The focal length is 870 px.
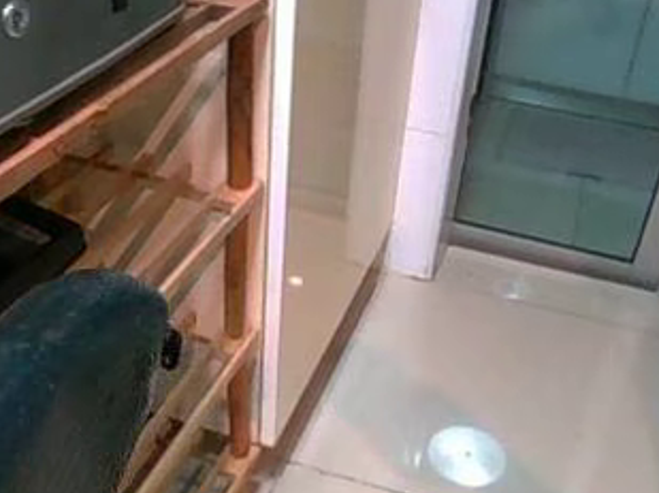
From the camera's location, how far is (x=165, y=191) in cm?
79.3

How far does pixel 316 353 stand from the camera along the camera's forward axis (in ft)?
3.589

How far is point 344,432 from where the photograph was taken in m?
1.113

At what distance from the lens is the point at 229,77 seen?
741 millimetres

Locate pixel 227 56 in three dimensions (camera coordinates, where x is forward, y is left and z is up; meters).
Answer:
(0.733, 0.086, 0.160)

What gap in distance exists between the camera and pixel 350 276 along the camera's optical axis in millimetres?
1173

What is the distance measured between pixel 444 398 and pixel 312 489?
24.1cm

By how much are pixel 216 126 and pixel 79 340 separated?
27.88 inches

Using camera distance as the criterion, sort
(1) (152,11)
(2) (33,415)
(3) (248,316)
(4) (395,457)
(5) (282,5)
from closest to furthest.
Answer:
(2) (33,415)
(1) (152,11)
(5) (282,5)
(3) (248,316)
(4) (395,457)

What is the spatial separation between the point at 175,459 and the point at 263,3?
0.423 meters

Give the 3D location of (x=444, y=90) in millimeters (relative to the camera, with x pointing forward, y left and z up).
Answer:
(1249, -167, 227)

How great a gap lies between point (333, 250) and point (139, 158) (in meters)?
0.319

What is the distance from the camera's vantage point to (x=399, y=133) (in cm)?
125.6

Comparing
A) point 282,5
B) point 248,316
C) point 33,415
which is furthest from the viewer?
point 248,316

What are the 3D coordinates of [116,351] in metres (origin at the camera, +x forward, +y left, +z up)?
(0.087, 0.021, -0.010)

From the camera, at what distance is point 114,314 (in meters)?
0.088

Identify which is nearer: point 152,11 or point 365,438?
point 152,11

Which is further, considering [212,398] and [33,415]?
[212,398]

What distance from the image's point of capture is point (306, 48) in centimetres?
77.4

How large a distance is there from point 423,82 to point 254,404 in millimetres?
545

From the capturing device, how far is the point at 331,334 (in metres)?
1.142

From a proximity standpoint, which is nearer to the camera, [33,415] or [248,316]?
[33,415]

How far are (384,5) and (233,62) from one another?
0.334m
